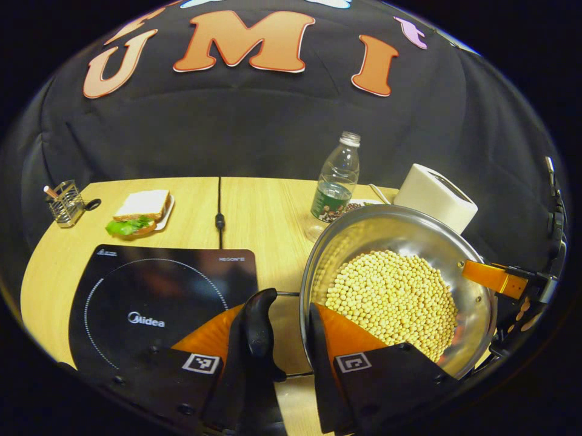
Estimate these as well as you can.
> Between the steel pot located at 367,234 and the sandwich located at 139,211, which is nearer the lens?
The steel pot is closer.
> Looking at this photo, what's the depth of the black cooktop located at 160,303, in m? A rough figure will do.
Somewhere near 0.17 metres.
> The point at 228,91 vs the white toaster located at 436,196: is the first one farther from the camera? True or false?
true
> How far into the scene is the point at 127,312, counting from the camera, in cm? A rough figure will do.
The point at 127,312 sits about 14 centimetres away.
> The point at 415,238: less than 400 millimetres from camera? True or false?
true
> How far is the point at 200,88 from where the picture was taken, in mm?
Its depth is about 366 millimetres.
